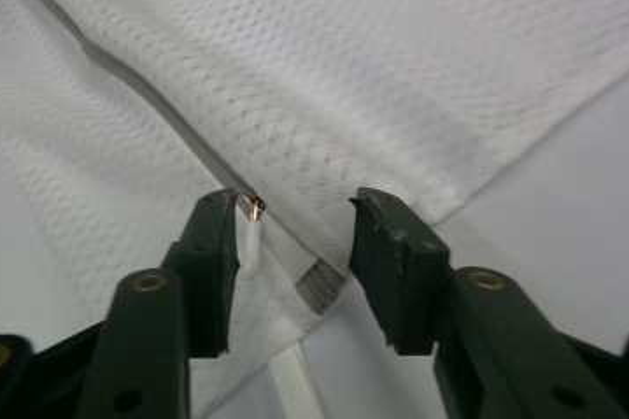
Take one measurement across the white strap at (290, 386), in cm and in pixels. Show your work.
Actual span ~ 1.1 cm
Opposite edges: (278, 391), (309, 380)
Apparent span = sqrt((309 - 278)**2 + (391 - 380)**2) = 33 px
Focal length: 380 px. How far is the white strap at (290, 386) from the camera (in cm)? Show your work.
Depth = focal length * actual span / apparent span = 380 * 1.1 / 33 = 12.7 cm
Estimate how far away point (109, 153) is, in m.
0.17
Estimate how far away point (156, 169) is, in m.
0.16
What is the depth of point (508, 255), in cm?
12.8
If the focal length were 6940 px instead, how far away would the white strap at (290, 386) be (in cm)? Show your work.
Depth = focal length * actual span / apparent span = 6940 * 1.1 / 33 = 231.3 cm
